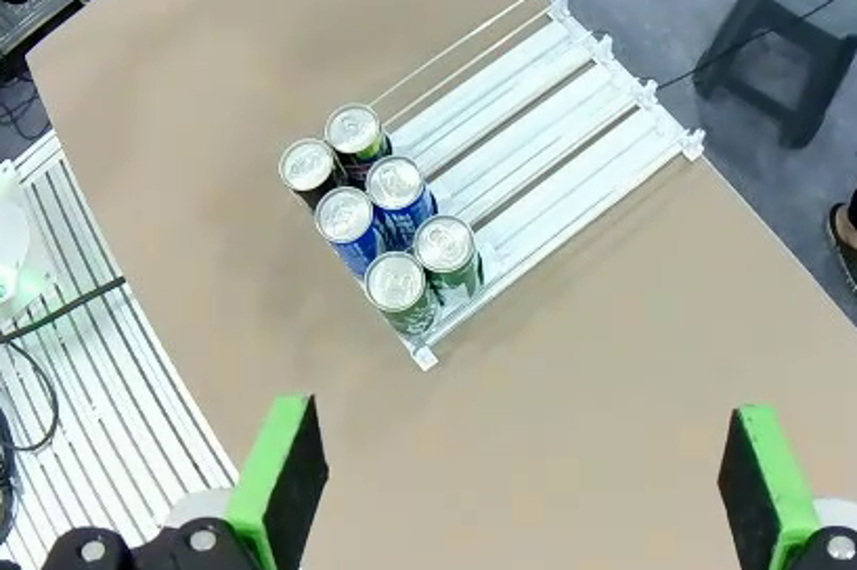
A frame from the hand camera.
The true width of the green can located at <443, 242> is 1.8 inches.
The distance from the camera to the green can located at <443, 242> comes out to 25.1 inches.
